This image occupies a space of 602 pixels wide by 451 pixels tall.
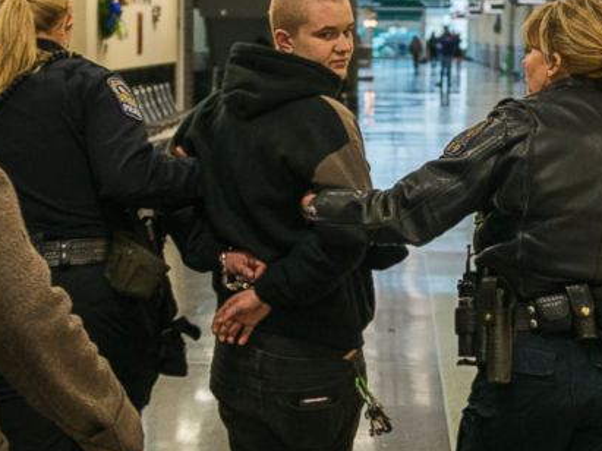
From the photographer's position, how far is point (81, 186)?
3.99 meters

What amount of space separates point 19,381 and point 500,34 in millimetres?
73707

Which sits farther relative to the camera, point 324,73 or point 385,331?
point 385,331

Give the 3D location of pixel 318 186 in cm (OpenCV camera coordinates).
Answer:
(4, -8, 392)

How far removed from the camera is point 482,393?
12.6ft

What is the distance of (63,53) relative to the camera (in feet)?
13.3

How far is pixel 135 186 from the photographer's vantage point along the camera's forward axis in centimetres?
394

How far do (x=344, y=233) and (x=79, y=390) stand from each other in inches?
46.4

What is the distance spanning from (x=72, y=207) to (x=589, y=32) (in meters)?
1.16

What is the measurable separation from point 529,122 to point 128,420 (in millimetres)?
1309

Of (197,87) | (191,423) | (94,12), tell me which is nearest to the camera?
(191,423)

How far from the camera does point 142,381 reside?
4.15 metres

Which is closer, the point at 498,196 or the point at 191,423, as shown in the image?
the point at 498,196

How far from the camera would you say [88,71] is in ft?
13.2

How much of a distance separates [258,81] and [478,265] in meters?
0.63

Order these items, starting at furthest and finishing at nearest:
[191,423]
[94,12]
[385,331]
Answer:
[94,12], [385,331], [191,423]

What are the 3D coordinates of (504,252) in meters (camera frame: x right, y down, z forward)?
(0.42, 0.06, 3.76)

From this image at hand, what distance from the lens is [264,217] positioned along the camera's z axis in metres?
3.99

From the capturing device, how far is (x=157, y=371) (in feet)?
13.7

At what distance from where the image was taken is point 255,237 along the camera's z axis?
4.03 meters

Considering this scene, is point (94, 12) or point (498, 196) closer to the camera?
point (498, 196)

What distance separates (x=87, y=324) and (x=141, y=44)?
2038 centimetres

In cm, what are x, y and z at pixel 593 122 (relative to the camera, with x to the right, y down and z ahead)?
(59, -21, 375)
